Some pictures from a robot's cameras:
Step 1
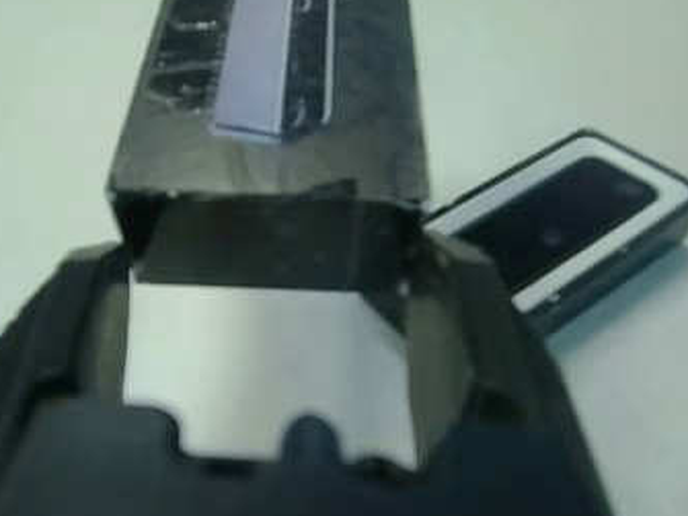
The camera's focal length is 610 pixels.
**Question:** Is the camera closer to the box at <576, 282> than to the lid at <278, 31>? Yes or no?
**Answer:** no

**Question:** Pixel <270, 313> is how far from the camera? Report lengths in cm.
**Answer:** 22 cm, roughly.

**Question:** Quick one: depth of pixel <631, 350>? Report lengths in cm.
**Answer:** The camera is 22 cm from pixel <631, 350>.

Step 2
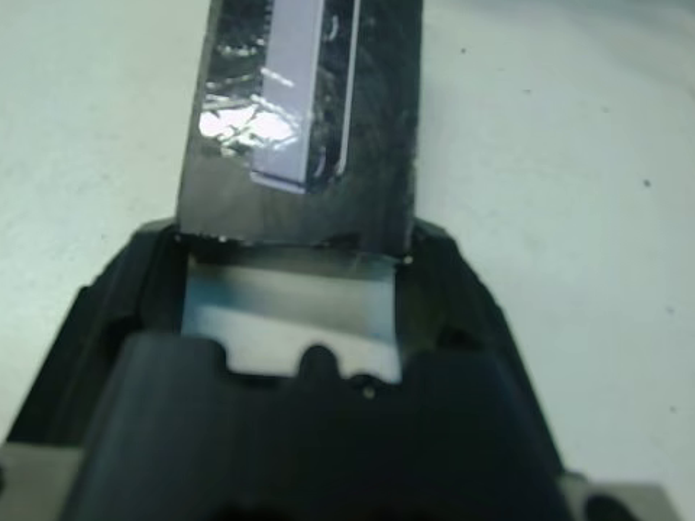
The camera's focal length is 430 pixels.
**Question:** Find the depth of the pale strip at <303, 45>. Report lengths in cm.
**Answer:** Looks like 11 cm.

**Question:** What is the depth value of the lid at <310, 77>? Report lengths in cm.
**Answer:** Around 11 cm.

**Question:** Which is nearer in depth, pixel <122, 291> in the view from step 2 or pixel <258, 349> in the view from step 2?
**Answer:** Pretty sure it's pixel <122, 291> in the view from step 2.

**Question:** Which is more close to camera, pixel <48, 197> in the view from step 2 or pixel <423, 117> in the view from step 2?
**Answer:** That would be pixel <48, 197> in the view from step 2.

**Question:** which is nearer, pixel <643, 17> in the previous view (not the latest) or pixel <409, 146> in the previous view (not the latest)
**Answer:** Pixel <409, 146> in the previous view (not the latest) is closest.

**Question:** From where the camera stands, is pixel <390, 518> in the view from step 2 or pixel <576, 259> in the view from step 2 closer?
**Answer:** Pretty sure it's pixel <390, 518> in the view from step 2.

